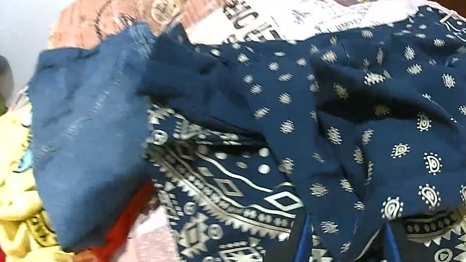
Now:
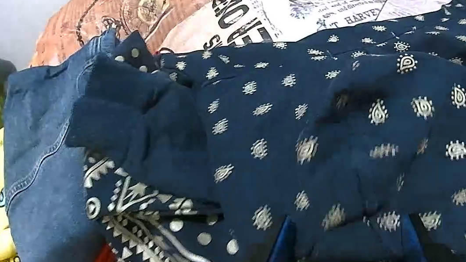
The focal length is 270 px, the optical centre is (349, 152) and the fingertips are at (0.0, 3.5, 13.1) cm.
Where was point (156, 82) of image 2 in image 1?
[205, 57]
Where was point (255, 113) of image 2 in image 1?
[280, 80]
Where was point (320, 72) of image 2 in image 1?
[323, 58]
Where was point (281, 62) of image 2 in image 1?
[294, 52]
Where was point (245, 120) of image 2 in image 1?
[273, 84]
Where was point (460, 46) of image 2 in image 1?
[419, 41]
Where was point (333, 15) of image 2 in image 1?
[326, 22]
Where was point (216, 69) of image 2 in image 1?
[245, 55]
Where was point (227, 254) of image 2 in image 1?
[260, 173]
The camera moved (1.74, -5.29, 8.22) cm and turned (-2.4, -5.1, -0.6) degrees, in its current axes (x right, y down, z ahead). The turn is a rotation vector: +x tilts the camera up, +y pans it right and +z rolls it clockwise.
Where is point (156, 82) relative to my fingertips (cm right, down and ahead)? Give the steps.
Same point in image 1: (205, 57)
Lens distortion: too large to triangulate
Depth ~ 14.8 cm
Right of the camera ~ -13.5 cm
Down from the camera ~ -4.9 cm
From the fingertips = (right, down, depth) - fingertips = (-13.5, -4.9, 14.8) - (0.0, 3.5, 13.1) = (-13.5, -8.4, 1.7) cm
If I closed now, would that point be between the fingertips? no
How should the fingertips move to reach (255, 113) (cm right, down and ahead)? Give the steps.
Same point in image 1: (280, 80)
Lens distortion: small
Without the rotation = (280, 80) rotated by (2.4, 5.1, 0.6) degrees = (305, 69)
Disparity in x = 305 - 255 = 50 px
Pixels from centre = 305 - 349 = -44 px
Depth = (focal length * move right - pixels from centre * move ahead) / disparity = (270 * 1.74 - (-44) * 8.22) / 50 = (469.8 - (-361.68)) / 50 = 831.48 / 50 = 16.6 cm
Right of the camera ~ -6.1 cm
Down from the camera ~ -2.5 cm
From the fingertips = (right, down, depth) - fingertips = (-6.1, -2.5, 16.6) - (0.0, 3.5, 13.1) = (-6.1, -6.0, 3.5) cm
If I closed now, would that point be between the fingertips? no
